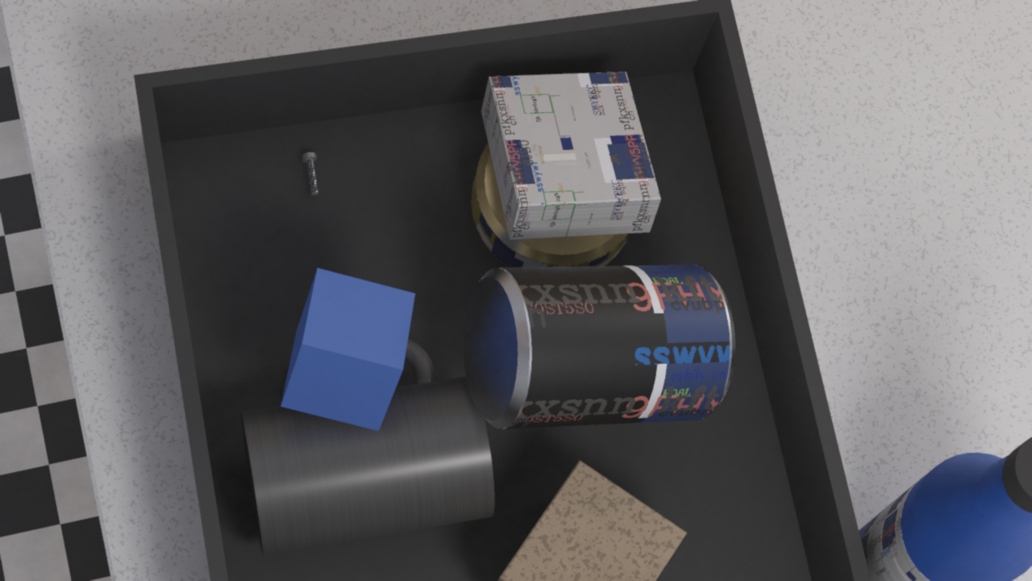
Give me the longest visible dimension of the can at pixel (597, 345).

approx. 5.0 inches

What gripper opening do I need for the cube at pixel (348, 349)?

approx. 2.1 inches

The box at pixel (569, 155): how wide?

approx. 3.0 inches

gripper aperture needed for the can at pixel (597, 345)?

approx. 2.9 inches

